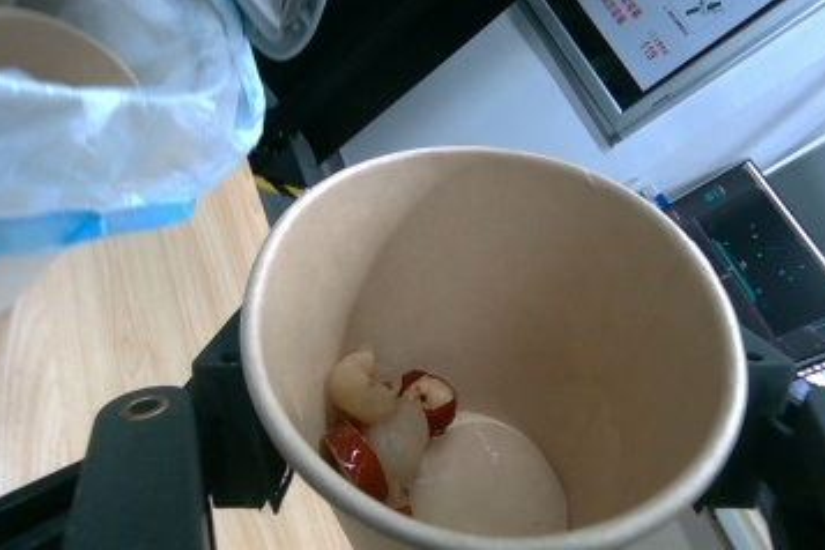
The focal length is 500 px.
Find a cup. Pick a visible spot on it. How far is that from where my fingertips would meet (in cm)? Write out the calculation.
Where the fingertips would meet: pixel (463, 301), depth ≈ 11.2 cm
Cup: pixel (470, 259), depth ≈ 12.1 cm
Ahead = object depth − fingertip depth = 12.1 − 11.2 = 0.9 cm
Right of the fingertips ≈ 0.2 cm
Down from the fingertips ≈ -1.0 cm
Straight-line distance = √(ahead² + right² + down²) = √(0.9² + 0.2² + (-1.0)²) = 1.4 cm
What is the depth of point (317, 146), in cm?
169.8
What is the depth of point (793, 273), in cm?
148.4
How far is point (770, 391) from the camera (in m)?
0.071
